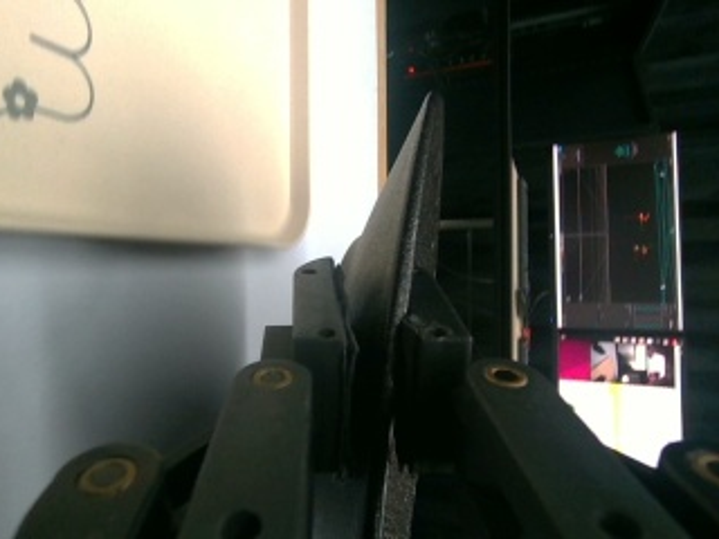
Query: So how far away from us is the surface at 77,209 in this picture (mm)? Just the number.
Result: 159
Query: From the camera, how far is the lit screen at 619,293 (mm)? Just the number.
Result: 1532
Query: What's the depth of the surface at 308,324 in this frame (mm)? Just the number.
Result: 84
